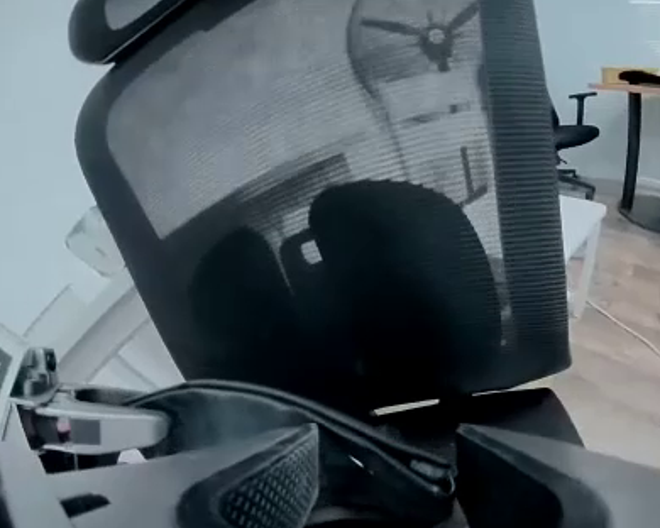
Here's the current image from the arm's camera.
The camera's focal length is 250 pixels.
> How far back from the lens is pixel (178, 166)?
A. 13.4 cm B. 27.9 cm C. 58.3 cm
B
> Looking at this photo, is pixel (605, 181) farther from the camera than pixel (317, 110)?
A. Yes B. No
A
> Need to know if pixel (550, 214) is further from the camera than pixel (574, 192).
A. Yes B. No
B
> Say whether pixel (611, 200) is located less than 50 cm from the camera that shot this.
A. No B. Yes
A
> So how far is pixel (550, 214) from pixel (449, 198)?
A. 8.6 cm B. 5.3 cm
A
